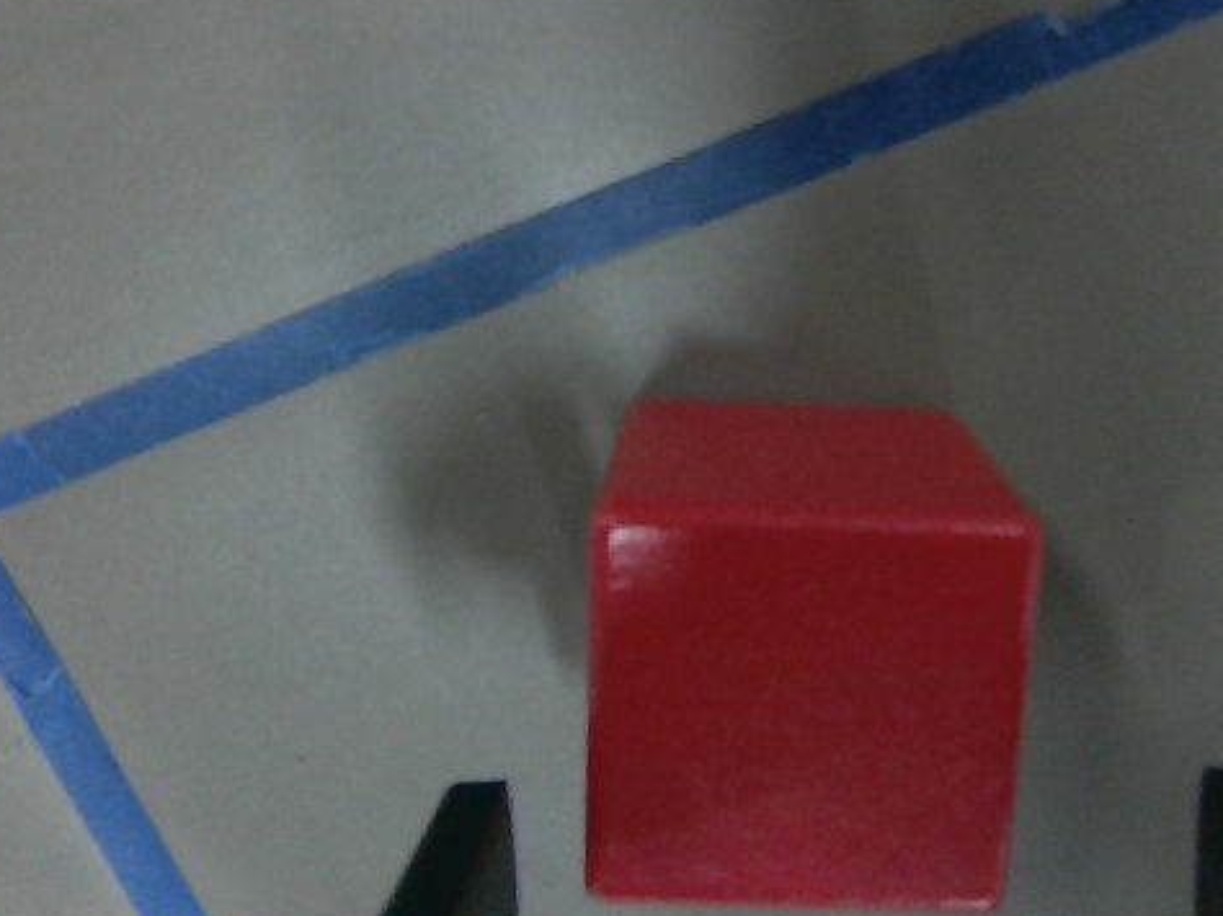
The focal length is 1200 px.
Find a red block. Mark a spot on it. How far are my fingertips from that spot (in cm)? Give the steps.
Where the fingertips would meet: pixel (848, 808), depth ~ 16.0 cm
Red block: pixel (814, 574), depth ~ 12.0 cm
Forward = object depth - fingertip depth = 12.0 - 16.0 = -4.0 cm
Right of the fingertips ~ -0.7 cm
Down from the fingertips ~ -3.8 cm
Total distance = sqrt(forward**2 + right**2 + down**2) = sqrt((-4.0)**2 + (-0.7)**2 + (-3.8)**2) = 5.6 cm
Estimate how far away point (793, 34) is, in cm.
15.2
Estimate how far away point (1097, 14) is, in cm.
15.2
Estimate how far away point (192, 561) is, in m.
0.164
